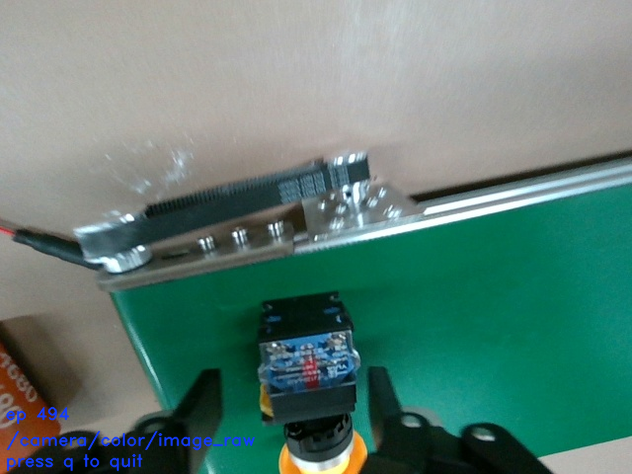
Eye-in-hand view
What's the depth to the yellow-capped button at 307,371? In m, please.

around 0.128m

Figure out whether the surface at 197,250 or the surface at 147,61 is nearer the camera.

the surface at 197,250

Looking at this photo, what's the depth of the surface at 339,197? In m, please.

around 0.179m

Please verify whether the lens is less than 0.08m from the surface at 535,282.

no

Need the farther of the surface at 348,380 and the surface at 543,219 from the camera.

the surface at 543,219

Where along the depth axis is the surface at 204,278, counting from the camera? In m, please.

around 0.155m

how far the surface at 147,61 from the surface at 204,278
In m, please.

around 0.112m

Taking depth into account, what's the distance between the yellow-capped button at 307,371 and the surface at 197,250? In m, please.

around 0.069m

